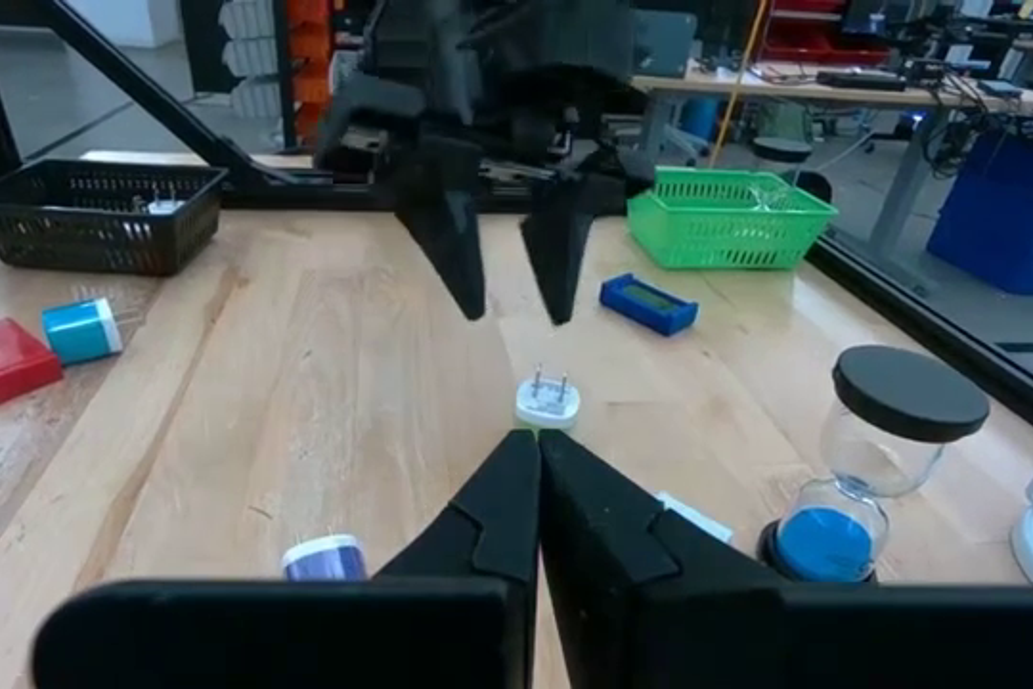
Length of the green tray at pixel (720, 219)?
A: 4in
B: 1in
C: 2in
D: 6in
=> D
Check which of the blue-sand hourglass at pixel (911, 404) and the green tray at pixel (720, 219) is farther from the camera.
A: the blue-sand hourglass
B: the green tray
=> B
